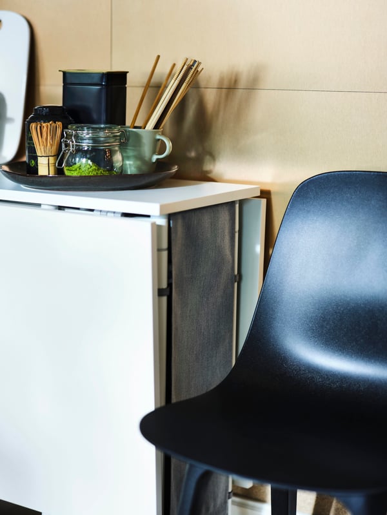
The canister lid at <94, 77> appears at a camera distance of 1.94 metres.
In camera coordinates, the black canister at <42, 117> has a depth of 1.91 metres.
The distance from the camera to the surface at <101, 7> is 2.12 metres.
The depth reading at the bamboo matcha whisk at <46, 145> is 1.89 metres.
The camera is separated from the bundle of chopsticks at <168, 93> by 1.93 metres.
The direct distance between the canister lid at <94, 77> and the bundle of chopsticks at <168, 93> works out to 0.15 metres.
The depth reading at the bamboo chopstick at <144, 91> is 2.00 metres.
